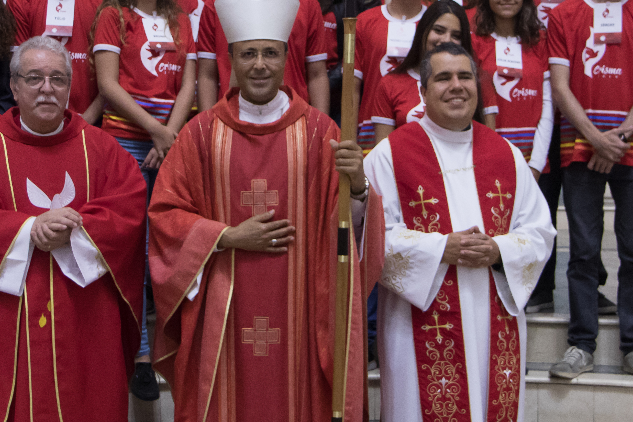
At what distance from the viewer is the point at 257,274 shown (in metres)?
2.79

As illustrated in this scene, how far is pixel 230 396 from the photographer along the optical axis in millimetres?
2814

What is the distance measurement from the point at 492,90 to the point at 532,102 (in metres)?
0.20

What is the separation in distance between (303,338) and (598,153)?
150cm

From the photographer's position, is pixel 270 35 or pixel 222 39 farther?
pixel 222 39

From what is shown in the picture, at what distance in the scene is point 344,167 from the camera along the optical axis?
2737mm

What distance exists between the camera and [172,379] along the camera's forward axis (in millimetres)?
2891

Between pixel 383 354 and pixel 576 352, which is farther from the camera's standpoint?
pixel 576 352

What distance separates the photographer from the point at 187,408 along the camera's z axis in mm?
2855

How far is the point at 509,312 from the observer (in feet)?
9.74

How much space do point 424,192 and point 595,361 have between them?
1.44 m

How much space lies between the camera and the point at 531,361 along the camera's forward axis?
157 inches

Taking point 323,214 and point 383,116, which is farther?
point 383,116

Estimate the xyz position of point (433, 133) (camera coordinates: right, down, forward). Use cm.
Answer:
(38, -25, 302)

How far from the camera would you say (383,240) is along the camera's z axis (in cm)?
287

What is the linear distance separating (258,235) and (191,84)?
3.52ft

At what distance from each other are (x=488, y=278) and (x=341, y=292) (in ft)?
1.67

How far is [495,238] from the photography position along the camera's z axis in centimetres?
292

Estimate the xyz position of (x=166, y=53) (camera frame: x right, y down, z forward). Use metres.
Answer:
(-0.58, -0.61, 3.56)

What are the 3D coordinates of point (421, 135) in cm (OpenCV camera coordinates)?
(33, -24, 301)

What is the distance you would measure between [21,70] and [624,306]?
244 cm
